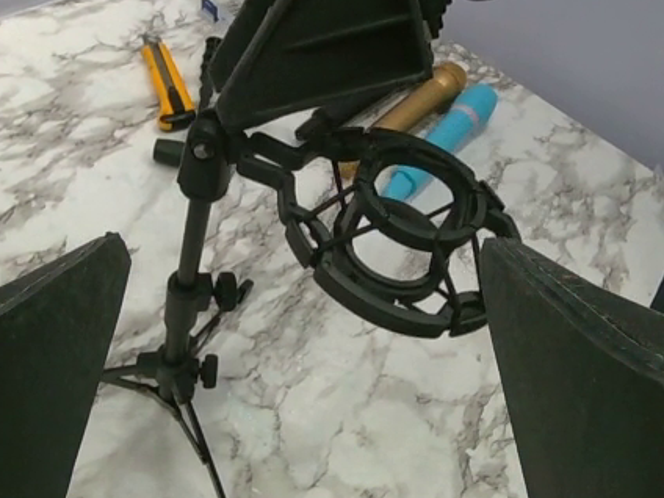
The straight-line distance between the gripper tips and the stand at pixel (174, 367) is 26.0 centimetres.
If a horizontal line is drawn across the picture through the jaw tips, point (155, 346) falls below it.
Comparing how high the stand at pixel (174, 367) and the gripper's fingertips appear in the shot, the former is lower.
